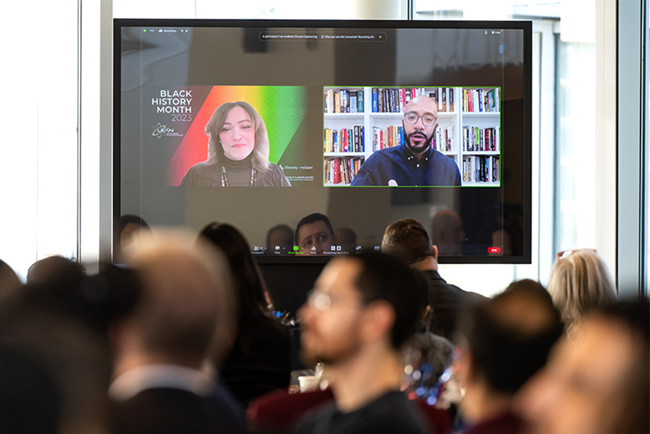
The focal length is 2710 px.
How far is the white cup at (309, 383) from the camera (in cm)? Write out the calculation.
Edges: (298, 380), (320, 380)
Real span ≈ 8.5 cm
Span in pixels = 320 - 298 = 22 px
Depth = focal length * real span / span in pixels = 2710 * 8.5 / 22 = 1047.0 cm
